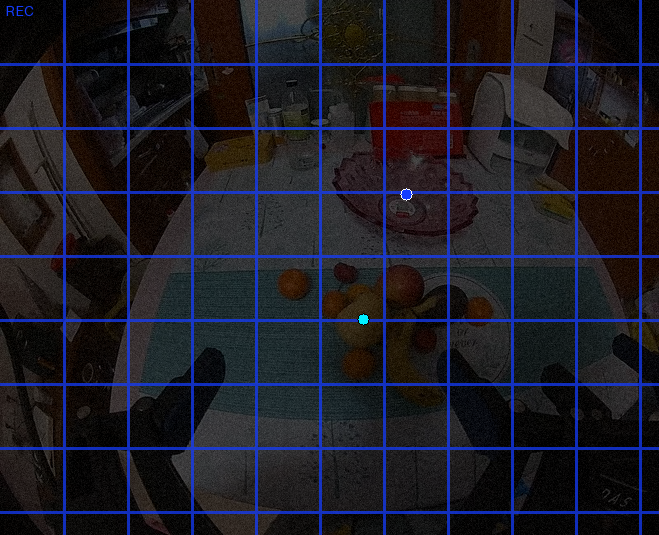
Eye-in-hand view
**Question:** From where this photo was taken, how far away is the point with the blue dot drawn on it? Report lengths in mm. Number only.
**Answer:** 508

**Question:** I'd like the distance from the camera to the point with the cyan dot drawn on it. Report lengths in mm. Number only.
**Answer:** 293

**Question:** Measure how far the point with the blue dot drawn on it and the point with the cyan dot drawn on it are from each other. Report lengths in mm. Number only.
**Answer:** 341

